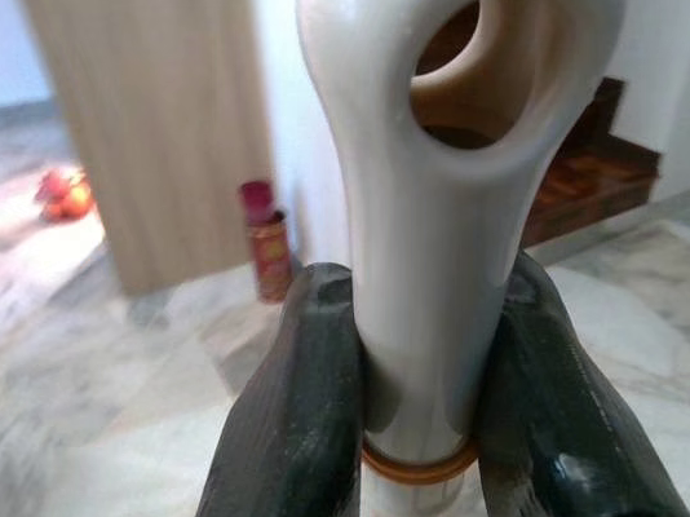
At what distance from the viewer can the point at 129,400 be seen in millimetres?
1153

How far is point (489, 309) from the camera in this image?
0.221 feet

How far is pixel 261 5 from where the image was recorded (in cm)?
113.8

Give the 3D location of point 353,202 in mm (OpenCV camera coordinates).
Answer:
(1, -7, 63)

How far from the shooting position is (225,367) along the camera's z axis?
3.975ft

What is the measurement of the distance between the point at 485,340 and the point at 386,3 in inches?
1.71

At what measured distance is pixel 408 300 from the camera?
6.5 cm

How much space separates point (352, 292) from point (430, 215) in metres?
0.03

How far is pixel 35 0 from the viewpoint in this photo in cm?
104.2

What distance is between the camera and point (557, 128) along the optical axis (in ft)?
0.20

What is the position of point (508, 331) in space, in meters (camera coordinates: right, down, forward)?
(0.023, 0.010, 0.073)

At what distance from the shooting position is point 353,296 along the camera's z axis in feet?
0.25

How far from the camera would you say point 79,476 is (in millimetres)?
1007

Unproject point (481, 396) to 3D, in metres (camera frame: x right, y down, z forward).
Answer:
(0.021, 0.021, 0.079)
